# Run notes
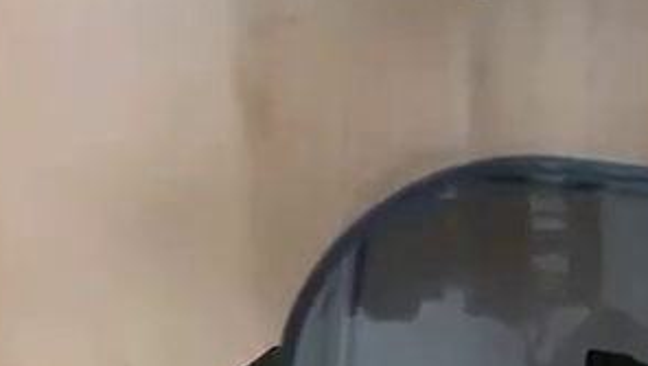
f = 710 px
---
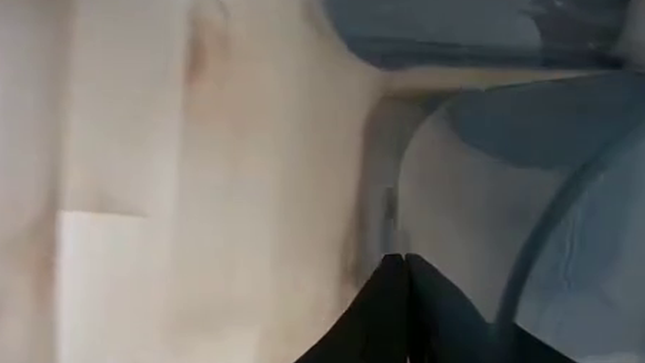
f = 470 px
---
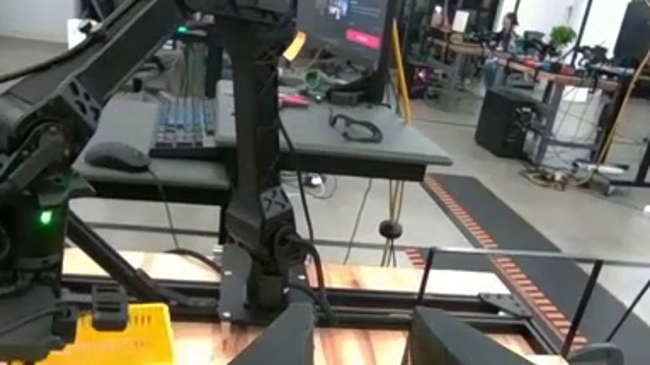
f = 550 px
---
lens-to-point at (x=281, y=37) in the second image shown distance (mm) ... 210
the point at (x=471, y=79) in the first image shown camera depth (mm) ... 143
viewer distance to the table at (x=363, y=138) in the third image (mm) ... 1108
